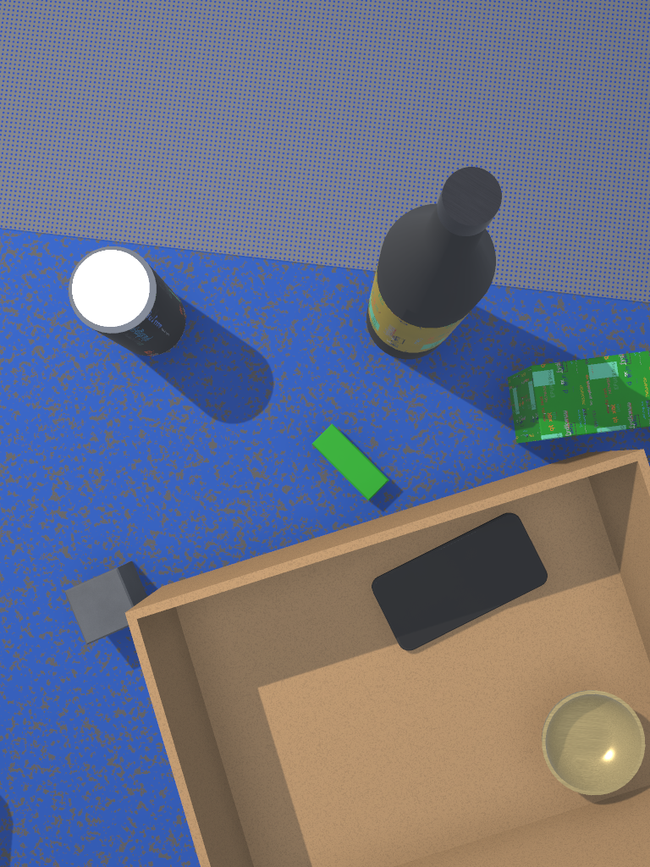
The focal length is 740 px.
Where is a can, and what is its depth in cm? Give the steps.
Pixel: (126, 301)
Endpoints: (98, 332), (156, 273)
Size in pixels = sqrt((156 - 98)^2 + (332 - 273)^2) = 83 px
Real size ≈ 6.2 cm
Distance = focal length * real size / size in pixels = 740 * 6.2 / 83 = 55.3 cm
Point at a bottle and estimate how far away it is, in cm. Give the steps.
Pixel: (434, 267)
Endpoints: (394, 223), (479, 300)
Size in pixels = sqrt((479 - 394)^2 + (300 - 223)^2) = 115 px
Real size ≈ 7.4 cm
Distance = focal length * real size / size in pixels = 740 * 7.4 / 115 = 47.6 cm
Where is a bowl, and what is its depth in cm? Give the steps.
Pixel: (592, 742)
Endpoints: (593, 690), (593, 794)
Size in pixels = 794 - 690 = 104 px
Real size ≈ 8.4 cm
Distance = focal length * real size / size in pixels = 740 * 8.4 / 104 = 59.8 cm
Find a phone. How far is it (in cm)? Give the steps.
Pixel: (459, 581)
Endpoints: (386, 617), (532, 544)
Size in pixels = sqrt((532 - 386)^2 + (617 - 544)^2) = 163 px
Real size ≈ 14.4 cm
Distance = focal length * real size / size in pixels = 740 * 14.4 / 163 = 65.4 cm
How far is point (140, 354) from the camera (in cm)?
65.8
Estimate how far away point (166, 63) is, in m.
1.642
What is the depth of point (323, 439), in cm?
64.4
